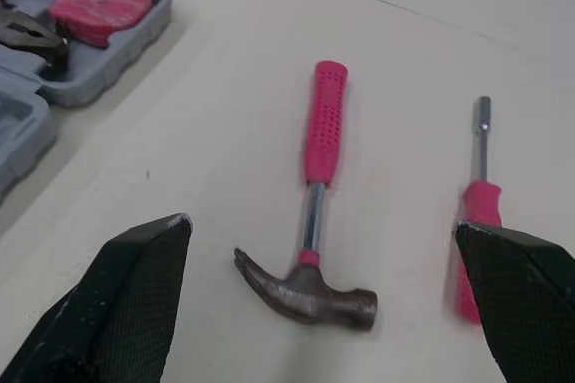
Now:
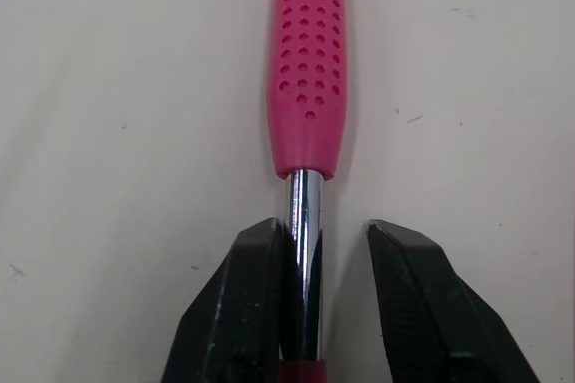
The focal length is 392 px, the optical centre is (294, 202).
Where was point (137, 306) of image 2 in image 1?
[259, 225]
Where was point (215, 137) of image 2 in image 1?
[299, 162]
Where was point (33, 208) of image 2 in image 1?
[214, 177]
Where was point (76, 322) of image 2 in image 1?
[231, 227]
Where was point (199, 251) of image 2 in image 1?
[289, 207]
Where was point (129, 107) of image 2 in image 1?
[260, 143]
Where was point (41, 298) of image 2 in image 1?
[215, 215]
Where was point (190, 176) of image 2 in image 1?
[287, 176]
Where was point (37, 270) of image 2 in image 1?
[214, 203]
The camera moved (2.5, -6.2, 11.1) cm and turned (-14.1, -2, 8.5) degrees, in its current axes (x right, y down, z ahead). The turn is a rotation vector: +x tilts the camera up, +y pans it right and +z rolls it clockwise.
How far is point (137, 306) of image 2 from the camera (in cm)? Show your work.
Same point in image 1: (259, 225)
Lens distortion: small
Without the rotation = (259, 225) rotated by (14.1, 2, -8.5) degrees = (269, 132)
Disparity in y = 132 - 306 = -174 px
Pixels from centre = 132 - 202 = -70 px
Depth = (focal length * move down - pixels from centre * move ahead) / disparity = (392 * (-6.2) - (-70) * 11.1) / (-174) = (-2430.4 - (-777)) / (-174) = -1653.4 / (-174) = 9.5 cm
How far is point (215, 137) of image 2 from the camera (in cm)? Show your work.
Same point in image 1: (299, 162)
Lens distortion: small
Without the rotation = (299, 162) rotated by (14.1, 2, -8.5) degrees = (300, 59)
Disparity in x = 300 - 215 = 85 px
Pixels from centre = 300 - 294 = 6 px
Depth = (focal length * move right - pixels from centre * move ahead) / disparity = (392 * 2.5 - 6 * 11.1) / 85 = (980 - 66.6) / 85 = 913.4 / 85 = 10.7 cm
